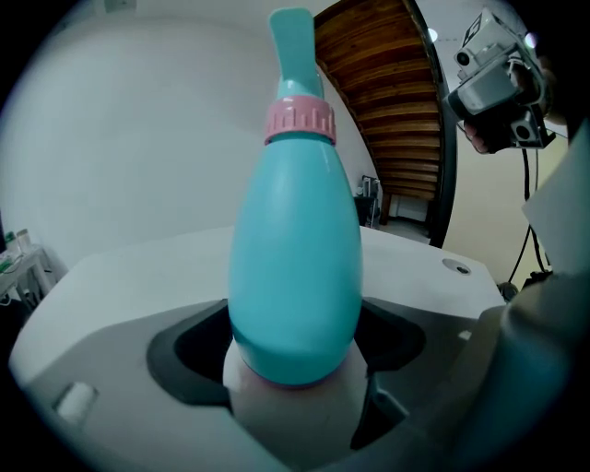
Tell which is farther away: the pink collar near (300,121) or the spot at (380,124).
spot at (380,124)
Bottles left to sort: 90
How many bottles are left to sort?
90 bottles
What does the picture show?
A wide-angle view of a room with an upright object in front of a white surface, a teal bottle with a pink collar, and a hand holding a grey device at the upper right.
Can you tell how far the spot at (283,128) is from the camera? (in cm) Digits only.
6.2
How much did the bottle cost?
I can't tell its price from the photo.
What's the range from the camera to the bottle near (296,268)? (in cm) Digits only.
5.7
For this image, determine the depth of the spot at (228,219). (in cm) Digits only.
96.8
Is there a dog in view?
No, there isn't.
